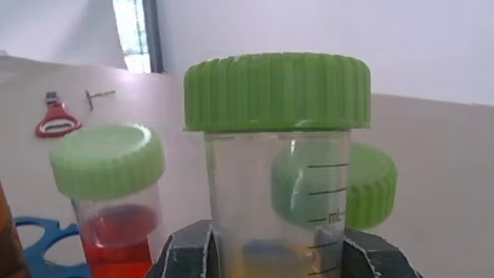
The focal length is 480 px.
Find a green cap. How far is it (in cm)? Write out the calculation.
Pixel: (108, 162)
Edges: (52, 168), (163, 156)
Apparent size = sqrt((163 - 52)^2 + (168 - 156)^2) = 112 px
Actual size ≈ 3.5 cm
Depth = focal length * actual size / apparent size = 480 * 3.5 / 112 = 15.0 cm
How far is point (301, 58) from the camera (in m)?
0.073
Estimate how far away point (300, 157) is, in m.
0.076
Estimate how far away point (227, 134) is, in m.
0.079
